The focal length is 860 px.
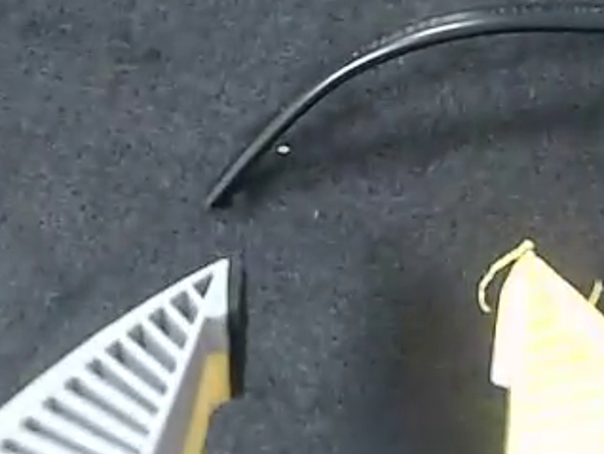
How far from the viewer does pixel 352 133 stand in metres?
0.160

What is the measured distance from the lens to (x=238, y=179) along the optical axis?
0.161m

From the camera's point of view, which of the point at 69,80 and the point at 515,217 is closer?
the point at 515,217

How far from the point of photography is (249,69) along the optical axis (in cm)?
16.6

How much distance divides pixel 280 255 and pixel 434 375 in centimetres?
3.4

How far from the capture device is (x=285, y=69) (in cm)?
16.5

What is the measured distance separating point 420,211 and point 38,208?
0.243 ft

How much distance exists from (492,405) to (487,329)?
12mm

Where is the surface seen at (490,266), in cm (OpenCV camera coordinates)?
(3.2, 0.7, 15.1)

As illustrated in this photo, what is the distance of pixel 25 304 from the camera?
0.542 ft

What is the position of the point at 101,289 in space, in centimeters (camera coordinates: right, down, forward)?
(-3.8, 1.2, 16.3)

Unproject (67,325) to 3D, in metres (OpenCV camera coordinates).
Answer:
(-0.044, 0.018, 0.163)

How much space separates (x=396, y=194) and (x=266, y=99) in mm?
31

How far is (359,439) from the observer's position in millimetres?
150

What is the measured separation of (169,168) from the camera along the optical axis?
165 mm

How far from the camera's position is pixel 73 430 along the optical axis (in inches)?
3.82

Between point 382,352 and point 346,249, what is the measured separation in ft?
0.062

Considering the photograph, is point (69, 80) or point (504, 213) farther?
point (69, 80)

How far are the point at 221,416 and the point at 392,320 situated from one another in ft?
0.113

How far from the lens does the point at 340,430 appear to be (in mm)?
151
